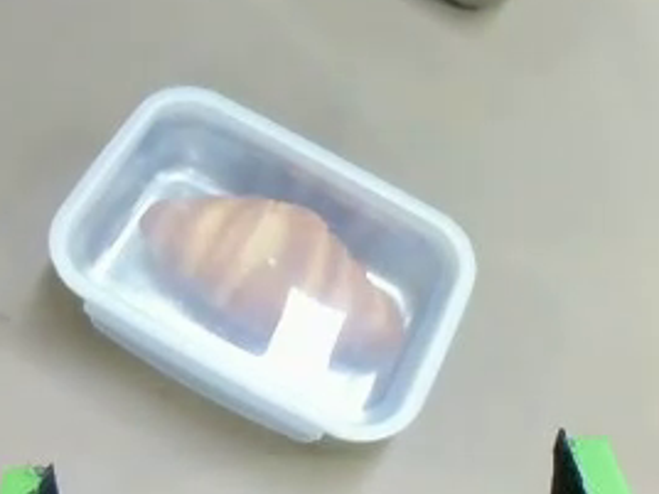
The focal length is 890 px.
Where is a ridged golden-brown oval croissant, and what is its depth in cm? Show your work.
Position in the image: (242, 249)
Edges: (226, 324), (325, 225)
Span in pixels = sqrt((325 - 226)**2 + (324 - 225)**2) = 140 px
Real span ~ 7.2 cm
Distance from the camera = focal length * real span / span in pixels = 890 * 7.2 / 140 = 45.8 cm
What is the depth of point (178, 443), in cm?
42.8
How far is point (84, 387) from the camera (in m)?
0.432
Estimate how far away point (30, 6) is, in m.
0.542
